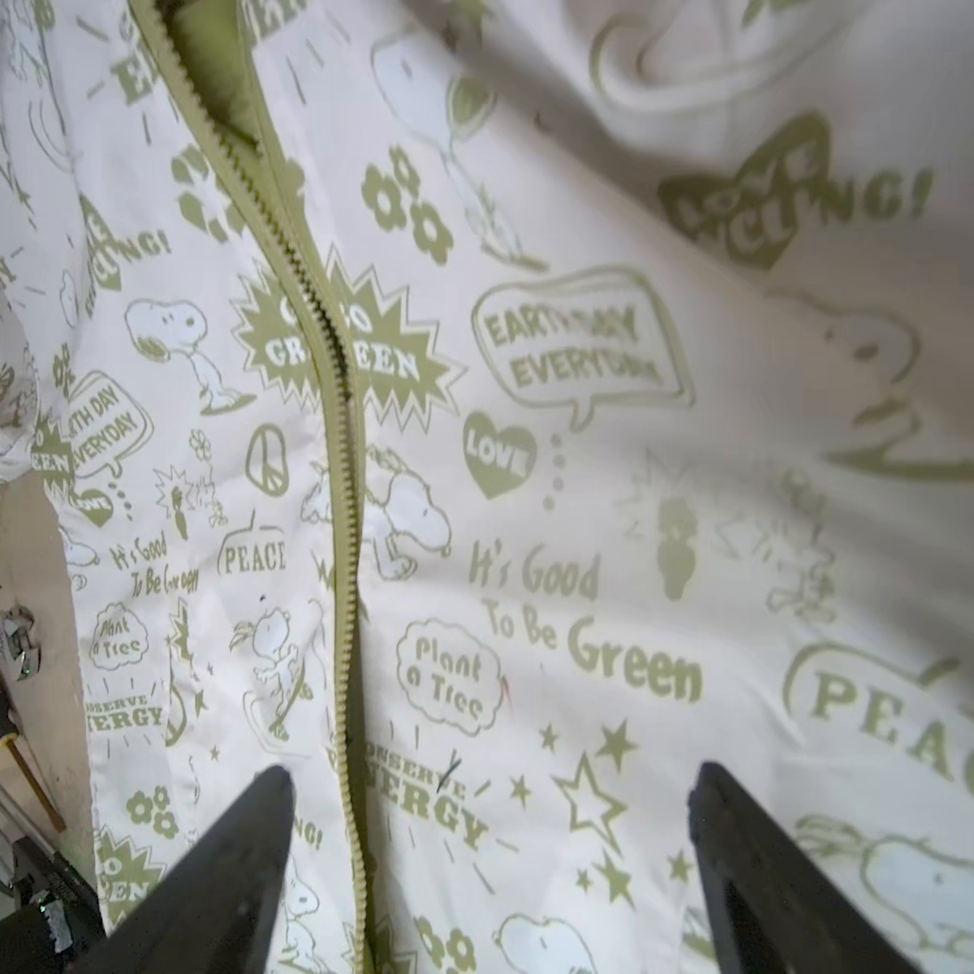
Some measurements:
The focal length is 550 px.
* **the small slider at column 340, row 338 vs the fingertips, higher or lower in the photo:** Higher
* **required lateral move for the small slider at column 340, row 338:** Left
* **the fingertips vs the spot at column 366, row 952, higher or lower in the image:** Higher
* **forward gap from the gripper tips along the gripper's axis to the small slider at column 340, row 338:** 14.4 cm
